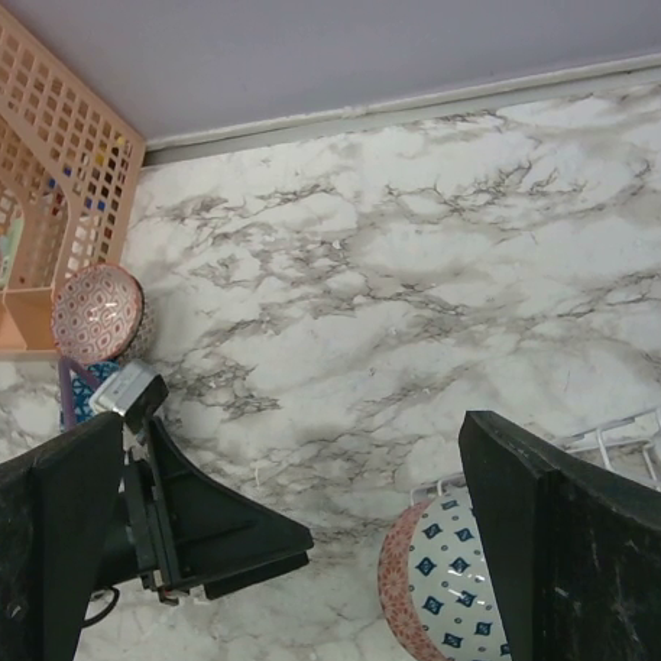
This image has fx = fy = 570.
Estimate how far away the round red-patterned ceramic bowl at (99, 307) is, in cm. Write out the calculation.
True size ≈ 11.2 cm
Opposite edges: (74, 358), (119, 267)
Size in the image = √((119 − 74)² + (358 − 267)²) = 102 px
Distance = focal length × true size ÷ size in the image = 570 × 11.2 ÷ 102 = 62.6 cm
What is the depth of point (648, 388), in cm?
46.1
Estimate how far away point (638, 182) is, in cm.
51.2
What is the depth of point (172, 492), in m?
0.329
